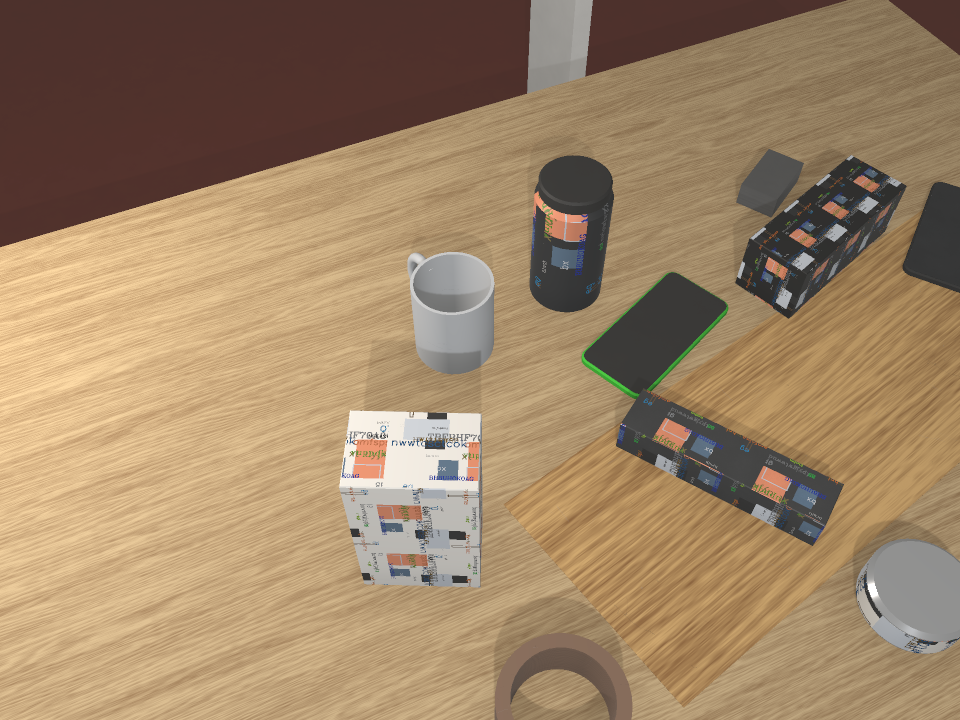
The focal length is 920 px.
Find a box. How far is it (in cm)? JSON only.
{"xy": [415, 496], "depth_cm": 63.3}
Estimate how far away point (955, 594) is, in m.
0.711
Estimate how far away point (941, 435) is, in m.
0.839
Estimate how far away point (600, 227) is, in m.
0.840
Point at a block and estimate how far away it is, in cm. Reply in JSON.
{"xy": [769, 182], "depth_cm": 100.6}
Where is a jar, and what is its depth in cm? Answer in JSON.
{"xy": [570, 232], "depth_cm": 83.4}
